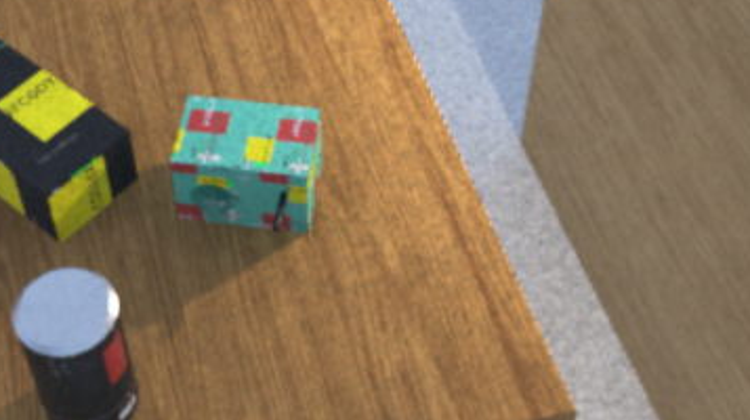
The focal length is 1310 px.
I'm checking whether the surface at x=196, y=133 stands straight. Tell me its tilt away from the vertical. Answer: Around 90°
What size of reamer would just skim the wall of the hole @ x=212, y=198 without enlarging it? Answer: Around 1.4 inches
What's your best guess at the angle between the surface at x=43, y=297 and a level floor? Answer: Around 0°
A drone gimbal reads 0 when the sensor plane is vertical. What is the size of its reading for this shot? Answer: Around 53°
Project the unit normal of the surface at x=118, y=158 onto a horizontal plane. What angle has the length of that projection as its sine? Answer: Around 90°
